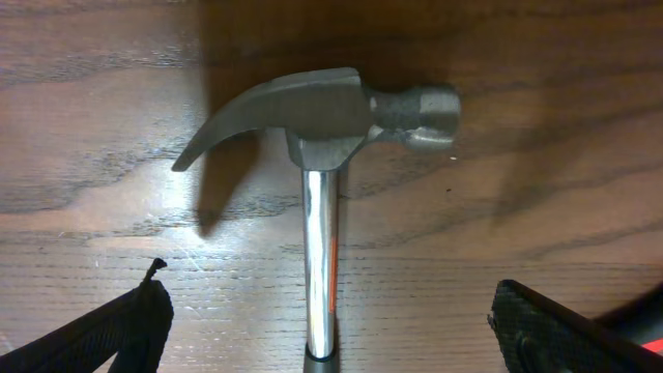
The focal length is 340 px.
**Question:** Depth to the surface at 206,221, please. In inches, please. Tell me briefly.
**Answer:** The z-distance from the camera to the surface at 206,221 is 4.2 in.

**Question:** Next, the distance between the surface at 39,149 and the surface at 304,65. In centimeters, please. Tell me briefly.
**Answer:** The surface at 304,65 lies at a distance from the surface at 39,149 of about 8.0 cm.

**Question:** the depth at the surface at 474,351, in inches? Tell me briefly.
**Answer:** The surface at 474,351 has a depth from the camera of 5.5 in.

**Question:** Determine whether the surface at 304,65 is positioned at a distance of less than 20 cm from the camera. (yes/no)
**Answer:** Yes

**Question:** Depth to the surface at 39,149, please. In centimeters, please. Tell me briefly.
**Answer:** From the viewpoint of this photo, the surface at 39,149 is 9.5 cm away.

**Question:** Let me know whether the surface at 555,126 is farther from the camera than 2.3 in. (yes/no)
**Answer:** Yes

